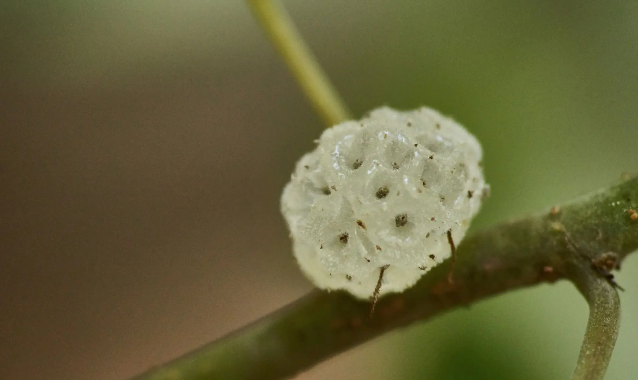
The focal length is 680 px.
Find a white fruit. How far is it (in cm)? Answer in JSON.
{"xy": [383, 199], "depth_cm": 3.4}
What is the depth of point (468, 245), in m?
0.04
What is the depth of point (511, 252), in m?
0.04
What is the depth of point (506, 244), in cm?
4.1
